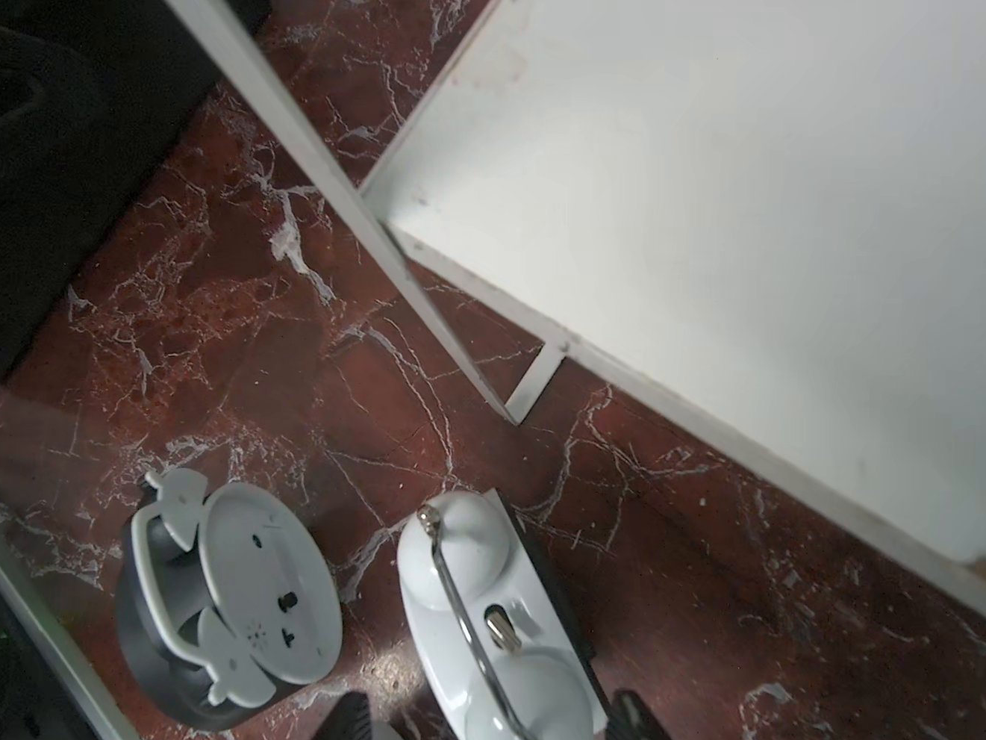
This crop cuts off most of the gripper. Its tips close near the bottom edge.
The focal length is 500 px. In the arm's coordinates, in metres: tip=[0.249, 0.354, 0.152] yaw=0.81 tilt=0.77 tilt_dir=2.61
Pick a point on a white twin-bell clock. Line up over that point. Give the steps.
White twin-bell clock: pixel (495, 661)
Spot straight below the gripper: (523, 677)
Gap right in the image ≈ -0.008 m
Gap up in the image ≈ 0.003 m
Image right, in the arm's axes = (cos(yaw), sin(yaw)) = (cos(0.81), sin(0.81)) = (0.689, 0.724)
Image up, in the arm's axes = (-sin(yaw), cos(yaw)) = (-0.724, 0.689)
Move = gap right × image right + gap up × image up = -0.008 × (0.689, 0.724) + 0.003 × (-0.724, 0.689) = (-0.008, -0.004) m
Target = tip + move = (0.249, 0.354) + (-0.008, -0.004) = (0.241, 0.350) m
Length of the move = √((-0.008)² + (-0.004)²) = 0.009 m
Lined up before moving (within 0.02 m)? 0.009 < 0.02, so yes
